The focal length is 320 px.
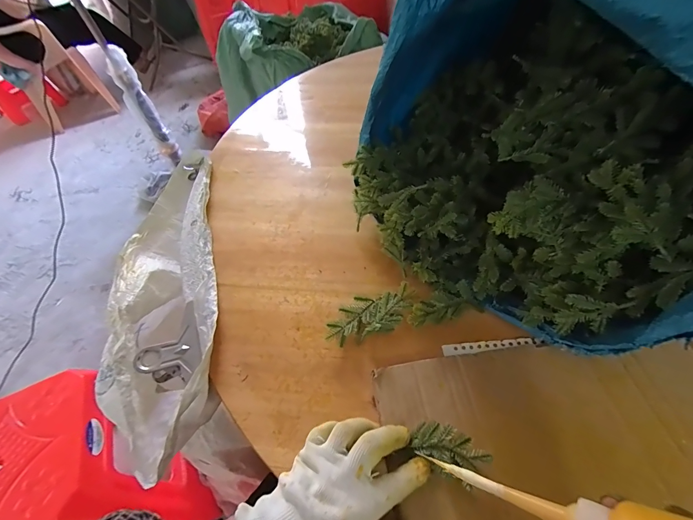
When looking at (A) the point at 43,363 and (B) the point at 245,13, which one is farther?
(A) the point at 43,363

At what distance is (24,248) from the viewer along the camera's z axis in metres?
1.450

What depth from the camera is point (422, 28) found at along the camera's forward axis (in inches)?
11.95

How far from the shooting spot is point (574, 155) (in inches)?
12.72

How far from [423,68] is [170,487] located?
39.34 inches

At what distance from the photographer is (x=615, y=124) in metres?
0.294

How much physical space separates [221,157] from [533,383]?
1.956ft

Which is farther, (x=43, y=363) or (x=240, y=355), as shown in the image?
(x=43, y=363)

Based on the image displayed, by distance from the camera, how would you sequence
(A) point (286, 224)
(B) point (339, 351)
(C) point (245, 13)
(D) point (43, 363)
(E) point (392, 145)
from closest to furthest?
(B) point (339, 351), (E) point (392, 145), (A) point (286, 224), (C) point (245, 13), (D) point (43, 363)

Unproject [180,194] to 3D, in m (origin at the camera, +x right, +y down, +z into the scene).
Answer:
(-0.301, -0.118, 0.582)

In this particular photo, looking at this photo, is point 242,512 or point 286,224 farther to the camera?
point 286,224

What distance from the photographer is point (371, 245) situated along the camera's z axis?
452 mm

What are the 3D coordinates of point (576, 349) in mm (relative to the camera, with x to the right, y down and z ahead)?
(220, 86, 309)

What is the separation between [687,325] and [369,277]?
289mm

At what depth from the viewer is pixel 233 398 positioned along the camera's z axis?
1.094 feet

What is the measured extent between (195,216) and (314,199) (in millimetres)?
185

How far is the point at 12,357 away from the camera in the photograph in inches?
46.72

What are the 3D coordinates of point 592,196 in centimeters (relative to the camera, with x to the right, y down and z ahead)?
(23.4, -6.0, 30.7)

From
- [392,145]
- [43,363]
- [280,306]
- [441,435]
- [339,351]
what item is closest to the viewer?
[441,435]

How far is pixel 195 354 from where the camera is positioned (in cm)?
36.7

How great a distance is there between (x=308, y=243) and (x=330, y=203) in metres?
0.089

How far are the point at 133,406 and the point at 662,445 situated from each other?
0.493 metres

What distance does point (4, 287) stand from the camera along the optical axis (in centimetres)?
138.9
